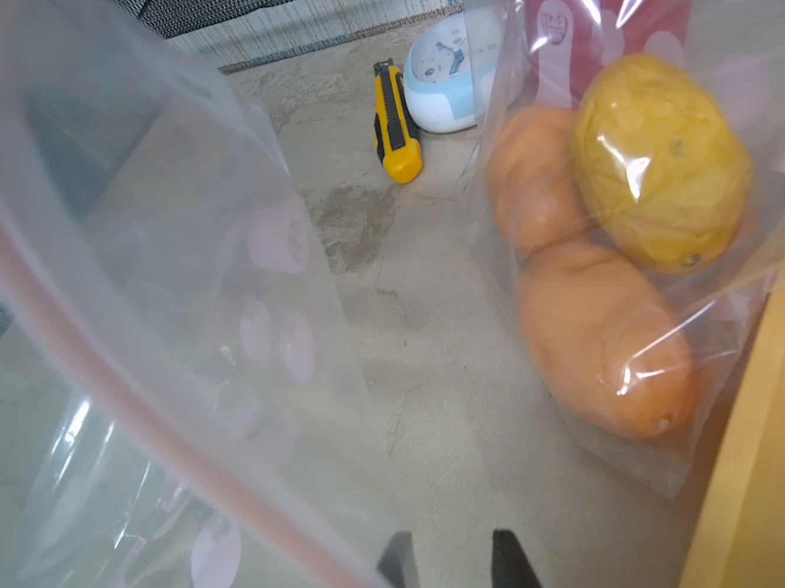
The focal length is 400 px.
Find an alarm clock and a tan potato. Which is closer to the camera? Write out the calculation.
Alarm clock: pixel (449, 66), depth ≈ 32.6 cm
Tan potato: pixel (607, 344), depth ≈ 14.4 cm
Depths: 14.4 < 32.6
Answer: tan potato
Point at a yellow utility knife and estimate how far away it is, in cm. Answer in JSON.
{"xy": [397, 132], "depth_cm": 32.4}
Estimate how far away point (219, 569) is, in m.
0.220
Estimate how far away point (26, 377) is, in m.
0.363
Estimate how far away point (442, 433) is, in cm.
21.7
